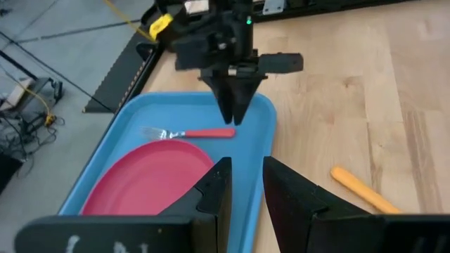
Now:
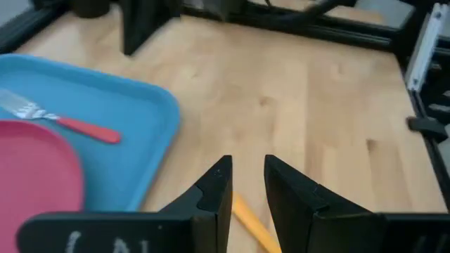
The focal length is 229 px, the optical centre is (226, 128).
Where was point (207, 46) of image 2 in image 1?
[281, 45]
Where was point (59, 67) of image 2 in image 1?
[175, 95]
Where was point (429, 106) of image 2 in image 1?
out of view
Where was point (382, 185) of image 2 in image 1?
out of view
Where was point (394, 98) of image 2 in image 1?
out of view
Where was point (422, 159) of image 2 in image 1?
out of view
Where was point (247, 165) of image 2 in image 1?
[346, 141]
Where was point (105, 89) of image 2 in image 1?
[211, 103]
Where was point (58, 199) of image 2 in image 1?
hidden
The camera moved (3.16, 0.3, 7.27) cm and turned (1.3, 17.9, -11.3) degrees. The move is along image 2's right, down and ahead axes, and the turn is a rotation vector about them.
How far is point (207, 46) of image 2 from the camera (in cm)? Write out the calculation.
In image 1: (281, 45)
Lens distortion: small
With the camera's turn undone = (281, 45) rotated by (-1.3, -17.9, 11.3) degrees = (223, 59)
Shift in x = 223 − 207 = 16 px
Pixels from centre = 223 − 226 = -3 px
Depth = (focal length × move right − pixels from centre × move ahead) ÷ shift = (229 × 3.16 − (-3) × 7.27) ÷ 16 = (723.64 − (-21.81)) ÷ 16 = 745.45 ÷ 16 = 46.6 cm
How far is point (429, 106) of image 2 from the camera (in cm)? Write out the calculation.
In image 1: out of view, so can't triangulate
Depth by eye ≈ 54.3 cm
